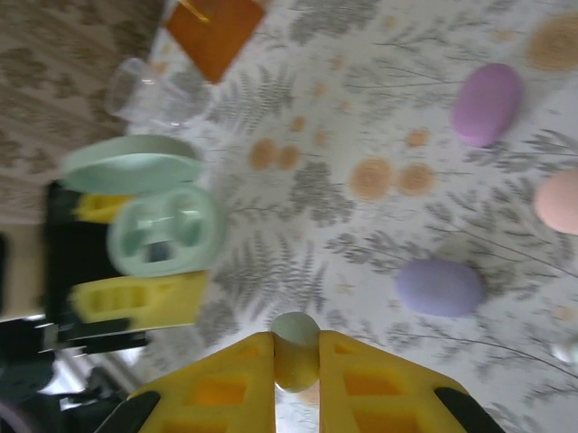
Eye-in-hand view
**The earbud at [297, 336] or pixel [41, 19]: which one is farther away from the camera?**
Pixel [41, 19] is more distant.

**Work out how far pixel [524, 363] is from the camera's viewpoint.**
It's roughly 23.2 centimetres from the lens.

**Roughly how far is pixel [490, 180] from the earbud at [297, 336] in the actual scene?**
Looks like 24.1 centimetres.

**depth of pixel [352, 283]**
Estimated at 31.7 centimetres.

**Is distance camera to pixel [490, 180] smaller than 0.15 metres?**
Nope

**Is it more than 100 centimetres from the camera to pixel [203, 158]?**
Nope

